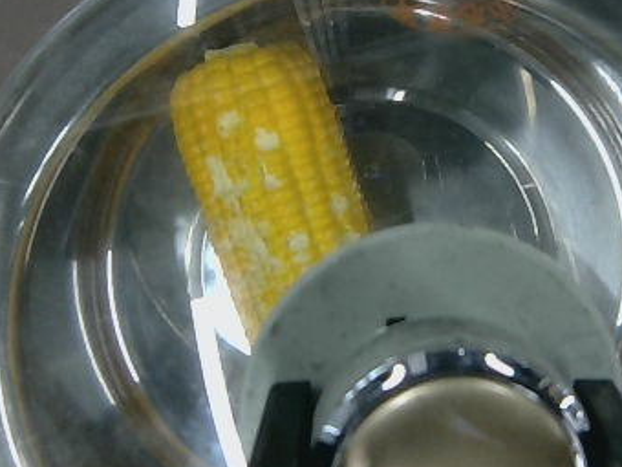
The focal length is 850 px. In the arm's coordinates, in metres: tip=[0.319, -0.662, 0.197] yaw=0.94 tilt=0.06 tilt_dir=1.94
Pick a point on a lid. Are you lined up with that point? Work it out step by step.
Lid: pixel (571, 39)
Going straight down, the gripper lands at: (443, 433)
Error right in the image ≈ 0.042 m
Error up in the image ≈ 0.076 m
Image right, in the arm's axes = (cos(yaw), sin(yaw)) = (cos(0.94), sin(0.94)) = (0.590, 0.808)
Image up, in the arm's axes = (-sin(yaw), cos(yaw)) = (-0.808, 0.590)
Move = error right × image right + error up × image up = 0.042 × (0.590, 0.808) + 0.076 × (-0.808, 0.590) = (-0.037, 0.079) m
Target = tip + move = (0.319, -0.662) + (-0.037, 0.079) = (0.282, -0.583) m
Length of the move = √((-0.037)² + 0.079²) = 0.087 m
Lined up (within 0.02 m)? 0.087 ≥ 0.02, so no
